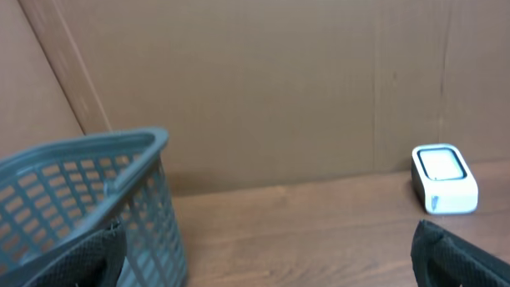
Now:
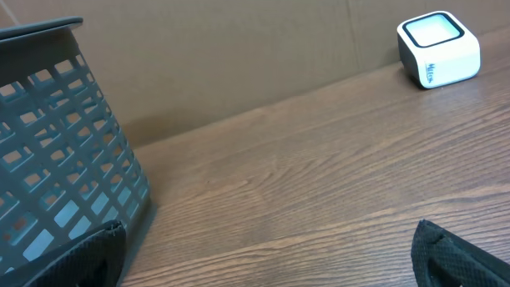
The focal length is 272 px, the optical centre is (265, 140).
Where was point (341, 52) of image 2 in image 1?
[361, 154]
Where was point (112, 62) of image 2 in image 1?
[161, 125]
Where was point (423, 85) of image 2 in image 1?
[427, 210]
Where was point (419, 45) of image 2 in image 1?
[428, 176]
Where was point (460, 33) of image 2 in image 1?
[463, 175]
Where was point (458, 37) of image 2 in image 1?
[461, 179]
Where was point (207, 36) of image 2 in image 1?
[249, 121]
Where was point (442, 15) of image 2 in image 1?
[451, 151]
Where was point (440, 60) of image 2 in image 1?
[444, 195]
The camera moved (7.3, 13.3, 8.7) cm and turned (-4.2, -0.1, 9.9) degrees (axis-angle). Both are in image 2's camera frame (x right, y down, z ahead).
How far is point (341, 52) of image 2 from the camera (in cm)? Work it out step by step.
Same point in image 1: (361, 154)
Lens distortion: small
With the camera's turn undone = (361, 154) rotated by (4.2, 0.1, -9.9) degrees = (361, 117)
Shift in y = 117 - 52 = 65 px
Pixels from centre = 117 - 140 = -23 px
Depth = (focal length × move down - pixels from centre × move ahead) / shift = (272 × 13.3 - (-23) × 8.7) / 65 = (3617.6 - (-200.1)) / 65 = 3817.7 / 65 = 58.7 cm
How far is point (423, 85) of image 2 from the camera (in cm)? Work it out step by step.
Same point in image 1: (427, 210)
Lens distortion: small
With the camera's turn undone = (427, 210) rotated by (4.2, 0.1, -9.9) degrees = (433, 161)
Shift in y = 161 - 85 = 76 px
Pixels from centre = 161 - 140 = 21 px
Depth = (focal length × move down - pixels from centre × move ahead) / shift = (272 × 13.3 - 21 × 8.7) / 76 = (3617.6 - 182.7) / 76 = 3434.9 / 76 = 45.2 cm
